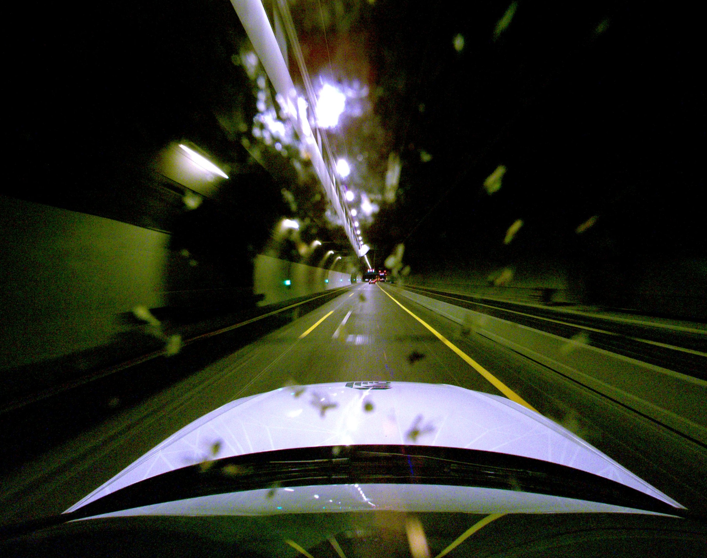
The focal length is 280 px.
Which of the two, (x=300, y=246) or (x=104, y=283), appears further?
(x=300, y=246)

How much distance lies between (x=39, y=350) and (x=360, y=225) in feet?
91.8

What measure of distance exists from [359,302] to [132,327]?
42.0 feet

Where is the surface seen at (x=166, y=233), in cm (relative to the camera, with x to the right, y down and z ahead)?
(-579, -141, 884)

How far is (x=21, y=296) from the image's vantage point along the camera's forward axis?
214 inches

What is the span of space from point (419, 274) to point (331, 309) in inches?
1816

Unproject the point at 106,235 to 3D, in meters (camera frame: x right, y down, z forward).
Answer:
(-5.97, -1.05, 6.98)

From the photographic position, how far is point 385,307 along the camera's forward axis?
15.2m

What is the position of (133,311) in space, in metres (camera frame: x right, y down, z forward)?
(-6.00, 0.86, 7.86)

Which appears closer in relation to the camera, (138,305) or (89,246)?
(89,246)

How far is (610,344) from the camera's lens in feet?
19.2

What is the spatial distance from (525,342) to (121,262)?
9790 millimetres

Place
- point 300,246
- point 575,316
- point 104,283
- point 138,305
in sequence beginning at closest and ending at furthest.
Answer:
point 104,283
point 138,305
point 575,316
point 300,246

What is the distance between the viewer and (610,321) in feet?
28.8

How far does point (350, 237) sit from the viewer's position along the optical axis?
26730 mm

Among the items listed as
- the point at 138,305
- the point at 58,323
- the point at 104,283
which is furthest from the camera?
the point at 138,305

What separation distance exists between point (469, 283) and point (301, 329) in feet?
77.6

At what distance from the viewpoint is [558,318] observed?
9795 millimetres

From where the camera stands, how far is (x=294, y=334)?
8.04 meters

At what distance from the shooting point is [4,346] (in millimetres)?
5067

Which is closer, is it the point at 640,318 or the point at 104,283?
the point at 104,283

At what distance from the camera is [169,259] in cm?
1078

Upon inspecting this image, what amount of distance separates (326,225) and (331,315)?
799 cm
